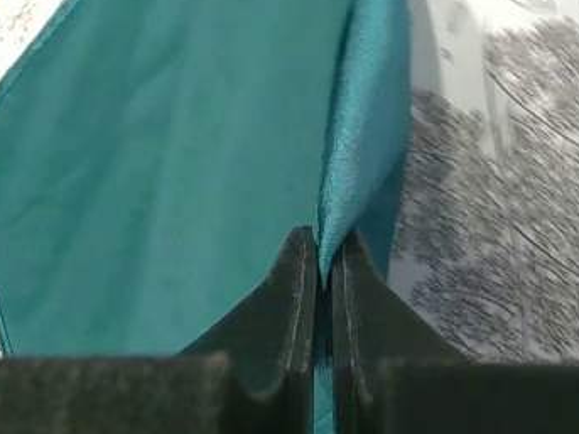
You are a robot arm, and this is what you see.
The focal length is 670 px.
sensor-to-spot at (254,353) distance (m)	0.081
est. distance the spot at (254,353) to the spot at (284,76) (m)	0.154
3D distance between the spot at (124,333) and the spot at (64,34) (m)	0.135
the spot at (193,125) depth value (m)	0.246
